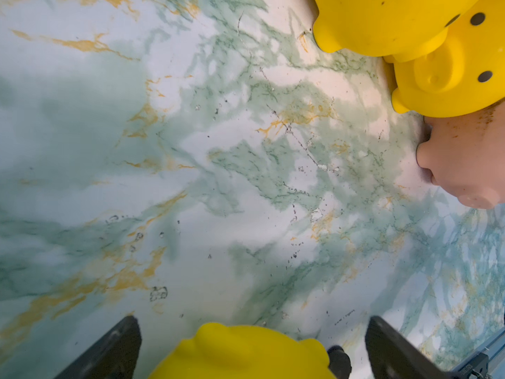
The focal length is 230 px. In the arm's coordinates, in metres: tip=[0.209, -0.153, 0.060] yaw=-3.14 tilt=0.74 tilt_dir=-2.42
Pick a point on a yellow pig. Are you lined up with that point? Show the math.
Yellow pig: at (497, 58)
Going straight down, the gripper lands at: (200, 289)
Gap right in the picture ≈ 0.182 m
Gap up in the picture ≈ 0.140 m
Picture right, in the arm's axes = (cos(yaw), sin(yaw)) = (cos(-3.14), sin(-3.14)) = (-1.000, -0.002)
Picture up, in the arm's axes = (-sin(yaw), cos(yaw)) = (0.002, -1.000)
Move = gap right × picture right + gap up × picture up = 0.182 × (-1.000, -0.002) + 0.140 × (0.002, -1.000) = (-0.182, -0.140) m
New position = tip + move = (0.209, -0.153) + (-0.182, -0.140) = (0.027, -0.293) m
Distance to move = √((-0.182)² + (-0.140)²) = 0.230 m
Lined up (within 0.02 m)? 0.230 ≥ 0.02, so no
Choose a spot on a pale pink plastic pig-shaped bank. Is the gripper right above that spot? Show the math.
Pale pink plastic pig-shaped bank: at (494, 153)
Going straight down, the gripper lands at: (200, 289)
Gap right in the picture ≈ 0.251 m
Gap up in the picture ≈ 0.085 m
Picture right, in the arm's axes = (cos(yaw), sin(yaw)) = (cos(-3.14), sin(-3.14)) = (-1.000, -0.002)
Picture up, in the arm's axes = (-sin(yaw), cos(yaw)) = (0.002, -1.000)
Move = gap right × picture right + gap up × picture up = 0.251 × (-1.000, -0.002) + 0.085 × (0.002, -1.000) = (-0.251, -0.086) m
New position = tip + move = (0.209, -0.153) + (-0.251, -0.086) = (-0.042, -0.239) m
Distance to move = √((-0.251)² + (-0.086)²) = 0.265 m
Lined up (within 0.02 m)? 0.265 ≥ 0.02, so no
